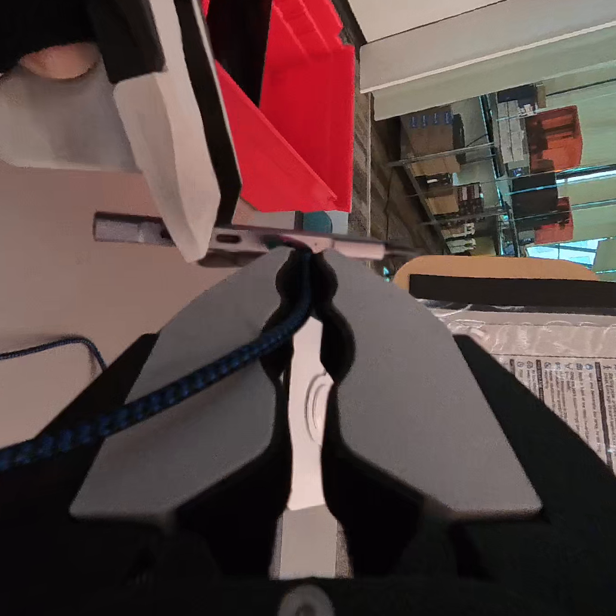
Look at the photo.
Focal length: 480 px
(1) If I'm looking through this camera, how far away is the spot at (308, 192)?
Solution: 45.2 cm
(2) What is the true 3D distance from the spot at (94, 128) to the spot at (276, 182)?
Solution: 32.3 cm
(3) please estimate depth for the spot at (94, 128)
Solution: 13.2 cm
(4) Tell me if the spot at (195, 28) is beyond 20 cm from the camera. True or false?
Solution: False
